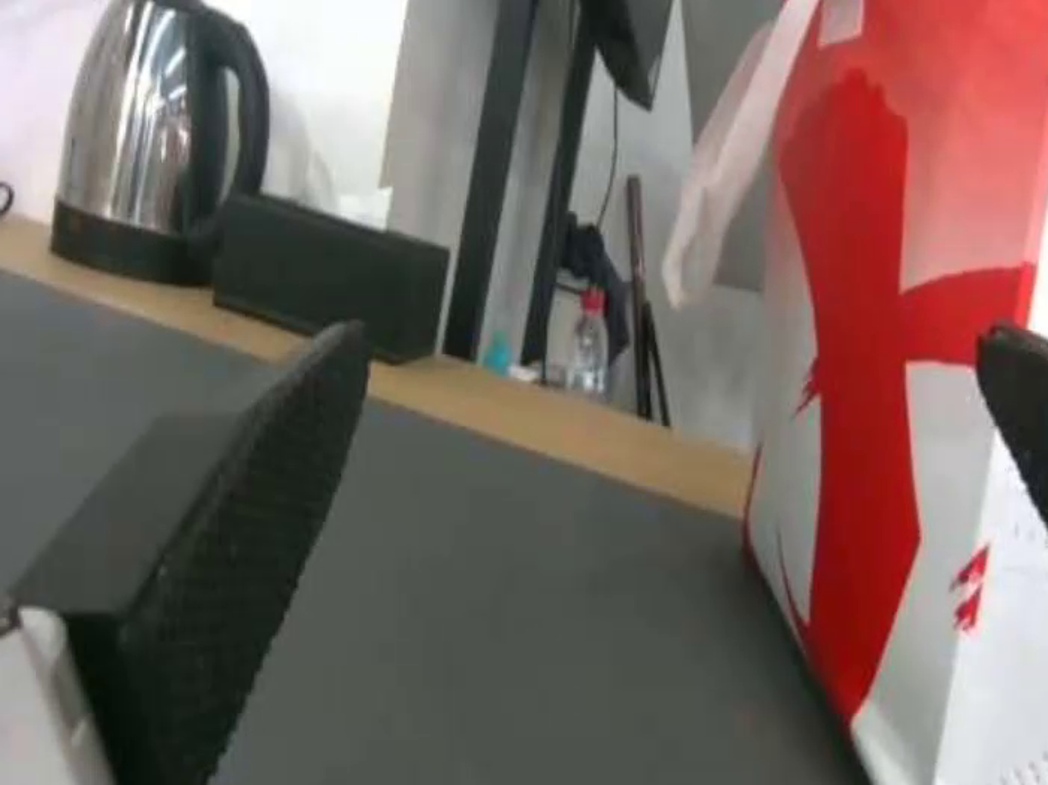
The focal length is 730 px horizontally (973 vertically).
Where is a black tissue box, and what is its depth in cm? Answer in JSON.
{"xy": [326, 269], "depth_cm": 76.5}
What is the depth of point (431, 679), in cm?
29.7
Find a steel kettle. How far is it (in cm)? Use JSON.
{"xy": [153, 141], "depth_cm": 76.9}
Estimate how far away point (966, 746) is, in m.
0.29
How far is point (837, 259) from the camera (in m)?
0.35
